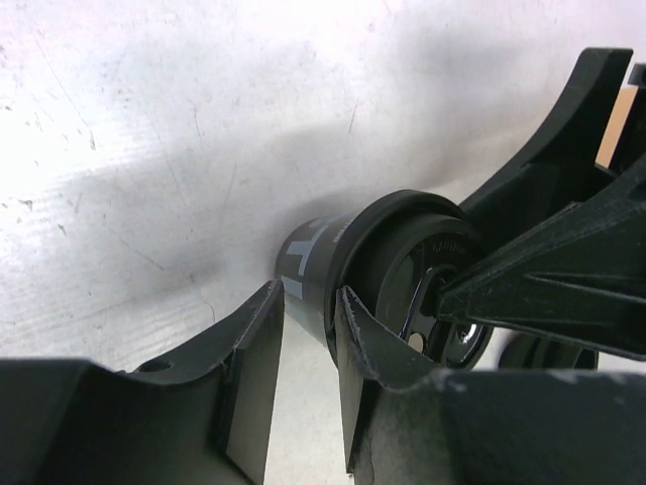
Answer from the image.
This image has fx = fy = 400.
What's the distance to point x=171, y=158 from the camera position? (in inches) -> 7.7
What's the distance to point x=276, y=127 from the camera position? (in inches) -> 8.6
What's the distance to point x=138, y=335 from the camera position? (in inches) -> 7.8
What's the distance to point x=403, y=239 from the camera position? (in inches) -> 5.5
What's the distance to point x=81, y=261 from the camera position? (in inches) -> 7.2
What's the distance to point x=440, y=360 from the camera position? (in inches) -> 6.2
